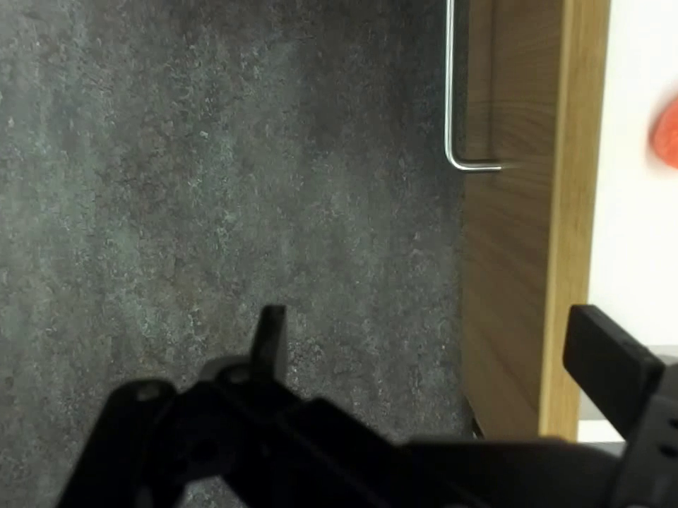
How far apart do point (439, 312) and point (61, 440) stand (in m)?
0.950

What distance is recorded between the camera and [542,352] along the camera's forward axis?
0.788 feet

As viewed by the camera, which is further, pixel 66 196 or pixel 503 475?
pixel 66 196

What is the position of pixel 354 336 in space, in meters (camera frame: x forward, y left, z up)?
(1.163, -0.034, -0.186)

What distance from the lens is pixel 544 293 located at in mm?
236

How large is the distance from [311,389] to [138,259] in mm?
485

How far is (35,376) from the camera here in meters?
1.186

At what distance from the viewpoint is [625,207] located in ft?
1.132

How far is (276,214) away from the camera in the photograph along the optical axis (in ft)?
3.585

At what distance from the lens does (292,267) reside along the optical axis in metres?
1.122

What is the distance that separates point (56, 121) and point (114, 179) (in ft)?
0.525

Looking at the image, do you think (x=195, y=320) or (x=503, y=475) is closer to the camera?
(x=503, y=475)

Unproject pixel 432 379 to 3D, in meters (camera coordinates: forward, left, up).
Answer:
(1.193, -0.214, -0.287)

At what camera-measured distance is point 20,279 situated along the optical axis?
1.127 meters

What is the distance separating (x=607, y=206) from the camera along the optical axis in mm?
345

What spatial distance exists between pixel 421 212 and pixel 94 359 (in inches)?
31.83

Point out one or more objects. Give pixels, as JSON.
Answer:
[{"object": "handle", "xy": [450, 92]}]

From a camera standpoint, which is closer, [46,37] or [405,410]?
[46,37]
